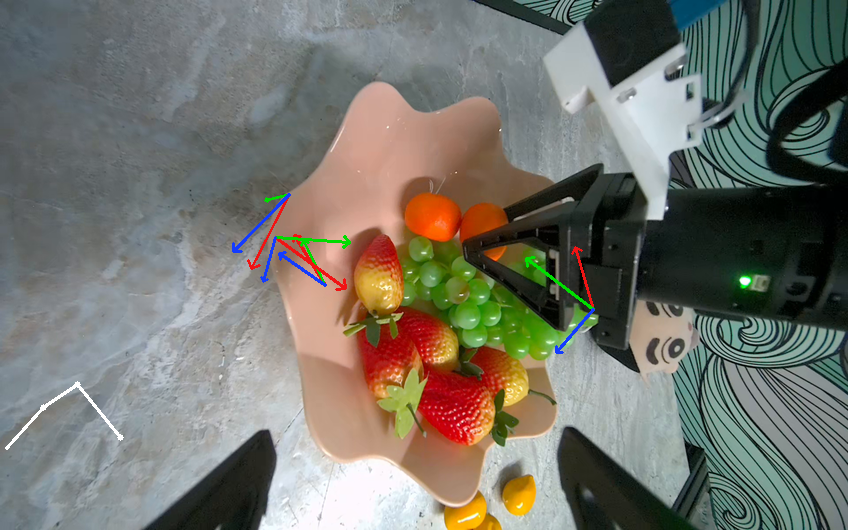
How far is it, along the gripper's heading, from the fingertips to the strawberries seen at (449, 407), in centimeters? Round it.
8
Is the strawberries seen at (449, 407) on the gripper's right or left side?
right
